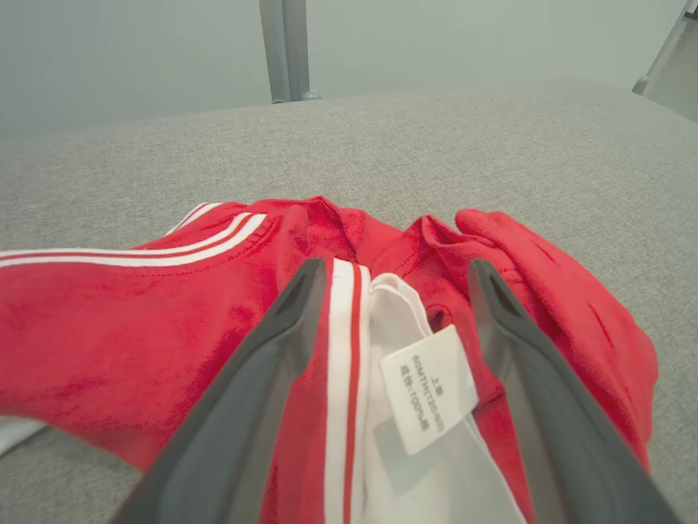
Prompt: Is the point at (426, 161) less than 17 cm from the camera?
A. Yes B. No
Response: B. No

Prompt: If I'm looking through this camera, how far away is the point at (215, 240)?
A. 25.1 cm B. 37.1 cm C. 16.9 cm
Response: C. 16.9 cm

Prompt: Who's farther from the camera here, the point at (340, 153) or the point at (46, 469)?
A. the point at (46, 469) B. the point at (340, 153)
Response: B. the point at (340, 153)

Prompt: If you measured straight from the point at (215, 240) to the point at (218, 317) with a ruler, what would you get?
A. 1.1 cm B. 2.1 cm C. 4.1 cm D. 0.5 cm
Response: C. 4.1 cm

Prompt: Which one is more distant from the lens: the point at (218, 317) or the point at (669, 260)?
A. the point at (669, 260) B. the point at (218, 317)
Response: A. the point at (669, 260)

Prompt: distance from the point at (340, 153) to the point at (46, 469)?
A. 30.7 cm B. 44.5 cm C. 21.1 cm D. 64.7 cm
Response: C. 21.1 cm

